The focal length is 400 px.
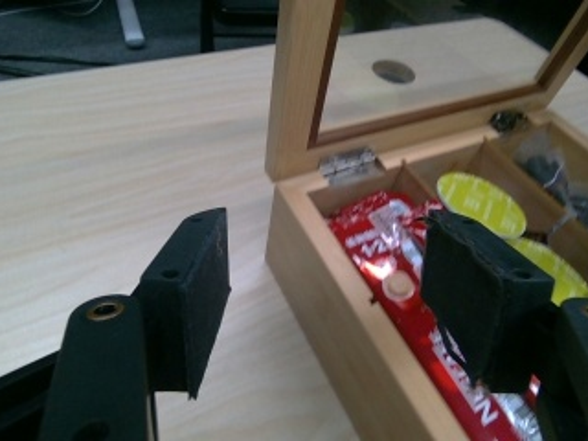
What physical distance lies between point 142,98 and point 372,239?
26.9 centimetres

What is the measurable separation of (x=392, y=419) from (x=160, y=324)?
0.443 feet

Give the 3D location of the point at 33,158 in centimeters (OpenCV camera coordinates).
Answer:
(-19.7, -4.7, 30.0)

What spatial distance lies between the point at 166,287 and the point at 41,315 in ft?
0.671

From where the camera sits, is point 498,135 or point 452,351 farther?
point 498,135

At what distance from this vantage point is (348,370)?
0.646 feet

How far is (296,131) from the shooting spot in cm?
20.1

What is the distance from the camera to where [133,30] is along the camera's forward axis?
158.6 cm

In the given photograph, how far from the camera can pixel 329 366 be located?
217 mm

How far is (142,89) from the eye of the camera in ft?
1.218

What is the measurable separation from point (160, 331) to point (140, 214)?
0.227 m

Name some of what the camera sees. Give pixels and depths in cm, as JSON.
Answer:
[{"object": "red packets", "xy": [401, 276], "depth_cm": 18.6}]

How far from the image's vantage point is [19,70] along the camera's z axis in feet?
4.515

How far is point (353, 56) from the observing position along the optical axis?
0.644 ft

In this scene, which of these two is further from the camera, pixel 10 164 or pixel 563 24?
pixel 10 164

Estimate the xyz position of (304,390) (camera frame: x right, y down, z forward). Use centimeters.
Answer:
(0.6, 9.4, 22.1)

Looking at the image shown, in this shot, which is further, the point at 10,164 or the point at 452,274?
the point at 10,164

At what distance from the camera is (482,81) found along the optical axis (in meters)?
0.249
